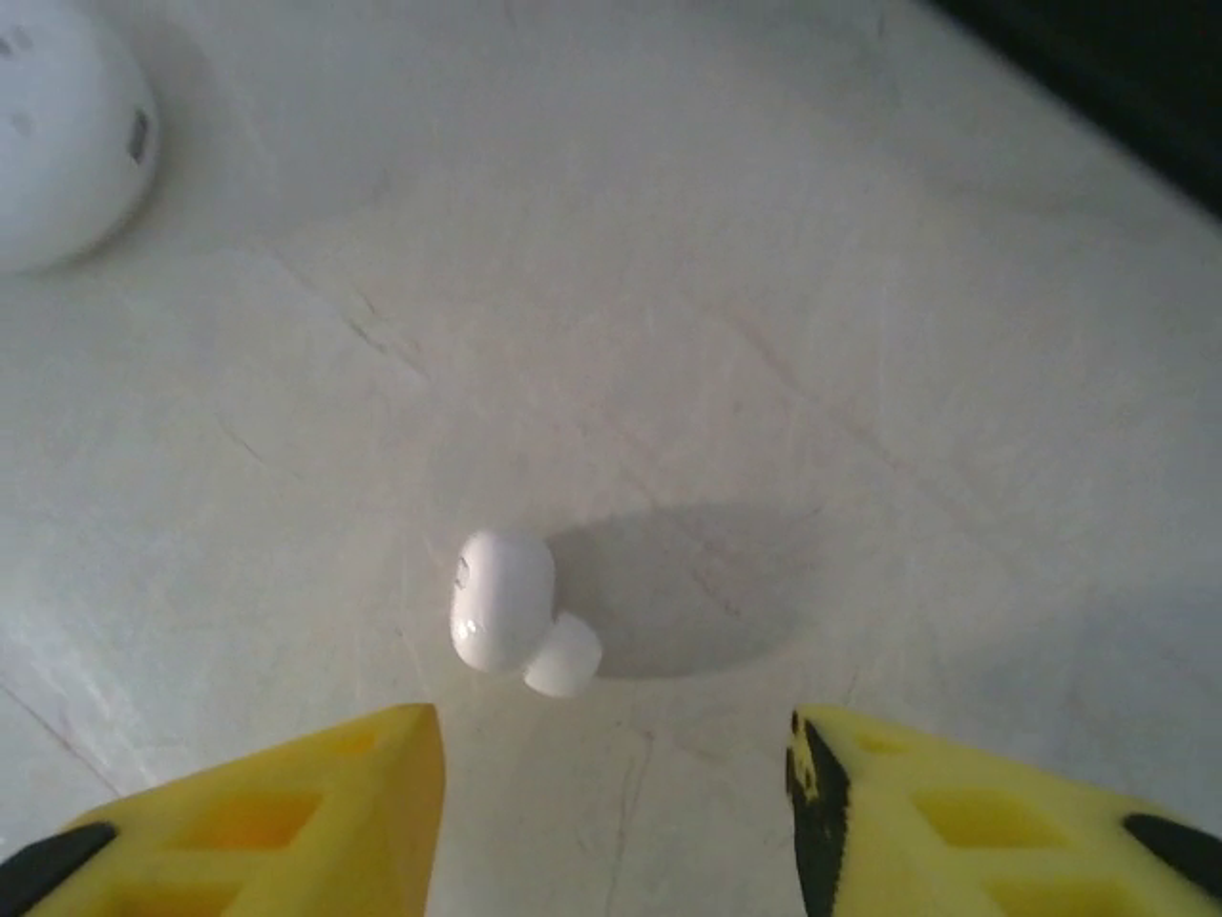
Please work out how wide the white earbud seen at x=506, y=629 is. Around 0.9 in
